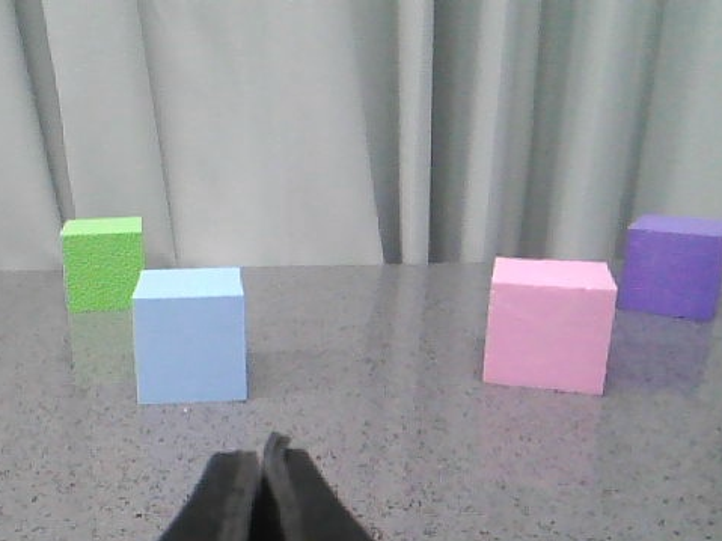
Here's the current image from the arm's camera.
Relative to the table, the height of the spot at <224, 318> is 5 cm.
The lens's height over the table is 17 cm.
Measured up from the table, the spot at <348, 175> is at 8 cm.
